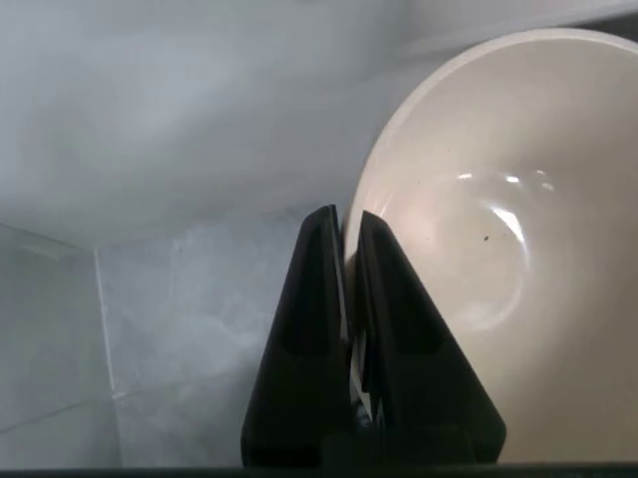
Input: Is it point x=15, y=409 or point x=613, y=121 that's farther from the camera?
Output: point x=15, y=409
Input: ok so point x=69, y=361 and point x=534, y=170, which one is further away from the camera in this shot
Output: point x=69, y=361
Input: which one closer to camera, point x=7, y=258 or point x=566, y=133?
Output: point x=566, y=133
Input: the camera and point x=519, y=199 more than 40 centimeters apart? Answer yes or no.
Output: no
Input: how far point x=566, y=133 from point x=69, y=361
Answer in cm.
Output: 64.3
Input: Any idea how far point x=15, y=409 is from point x=613, y=121 (cm)?
Output: 59.0
